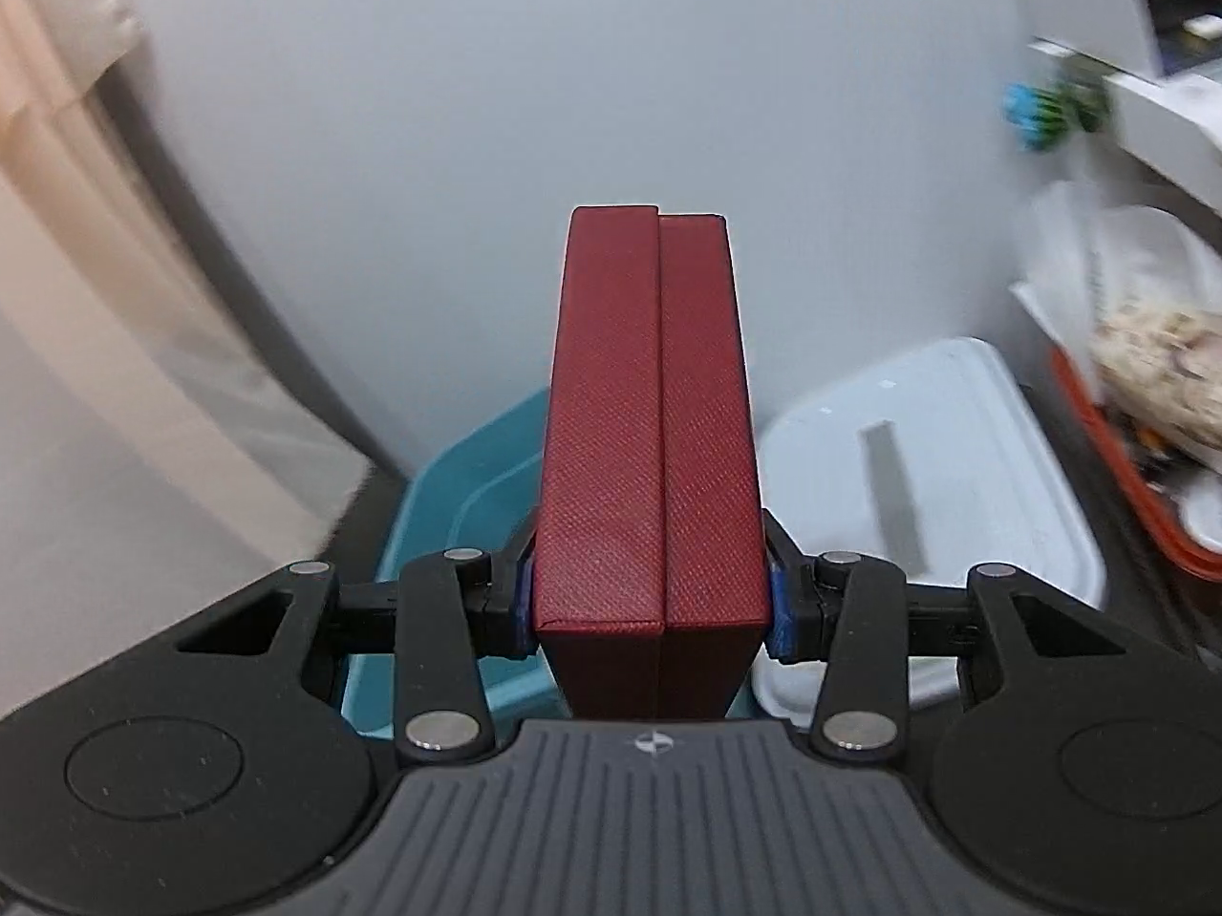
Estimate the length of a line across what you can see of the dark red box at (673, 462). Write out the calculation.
Real span ≈ 3.7 cm
Edge pixels: (543, 462), (756, 462)
Apparent span = 756 − 543 = 213 px
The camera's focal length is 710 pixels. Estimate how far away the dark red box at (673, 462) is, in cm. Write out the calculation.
Distance from the camera = focal length × real span ÷ apparent span = 710 × 3.7 ÷ 213 = 12.3 cm
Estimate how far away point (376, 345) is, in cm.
56.9
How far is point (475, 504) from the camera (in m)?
0.53
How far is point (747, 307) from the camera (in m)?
0.52
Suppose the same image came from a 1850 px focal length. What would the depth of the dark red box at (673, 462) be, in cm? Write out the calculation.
Distance from the camera = focal length × real span ÷ apparent span = 1850 × 3.7 ÷ 213 = 32.1 cm
